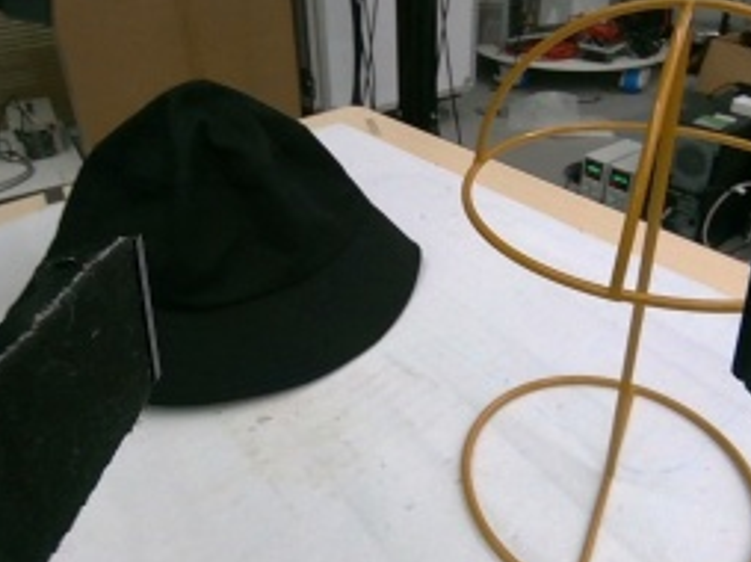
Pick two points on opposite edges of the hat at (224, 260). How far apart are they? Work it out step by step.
Real size ≈ 22.4 cm
Edges: (108, 136), (329, 371)
Apparent size = √((329 − 108)² + (371 − 136)²) = 323 px
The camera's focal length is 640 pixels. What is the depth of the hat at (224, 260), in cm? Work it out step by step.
Depth = focal length × real size / apparent size = 640 × 22.4 / 323 = 44.4 cm
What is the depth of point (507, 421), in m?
0.390
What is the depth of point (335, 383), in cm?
42.9
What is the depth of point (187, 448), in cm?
38.7
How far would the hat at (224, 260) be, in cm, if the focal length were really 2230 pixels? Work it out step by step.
Depth = focal length × real size / apparent size = 2230 × 22.4 / 323 = 154.7 cm
